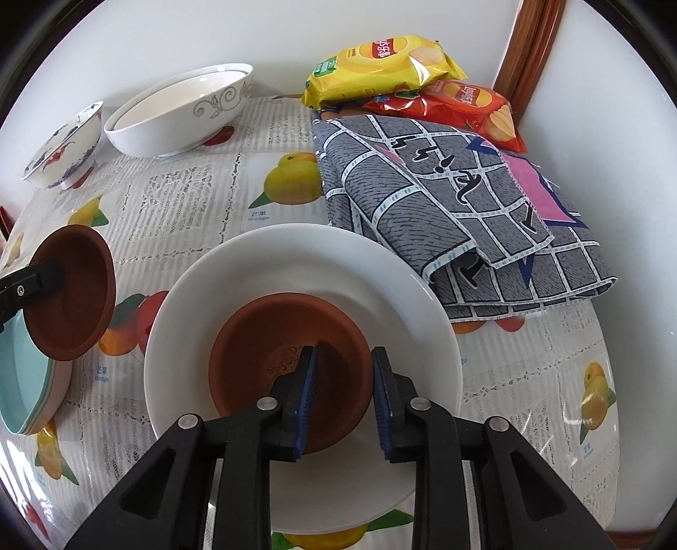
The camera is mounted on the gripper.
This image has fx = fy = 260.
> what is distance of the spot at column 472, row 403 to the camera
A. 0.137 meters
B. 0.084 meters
A. 0.137 meters
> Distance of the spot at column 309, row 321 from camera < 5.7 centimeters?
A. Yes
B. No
B. No
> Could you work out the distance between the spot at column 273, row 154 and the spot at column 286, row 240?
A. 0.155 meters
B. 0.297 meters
A. 0.155 meters
